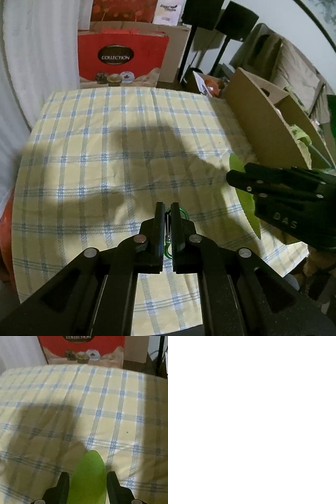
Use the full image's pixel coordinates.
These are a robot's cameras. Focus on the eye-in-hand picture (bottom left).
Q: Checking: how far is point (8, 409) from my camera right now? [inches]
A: 9.4 inches.
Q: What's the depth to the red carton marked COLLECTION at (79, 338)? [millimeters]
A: 464 millimeters.
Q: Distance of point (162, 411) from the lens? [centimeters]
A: 19.6 centimeters.
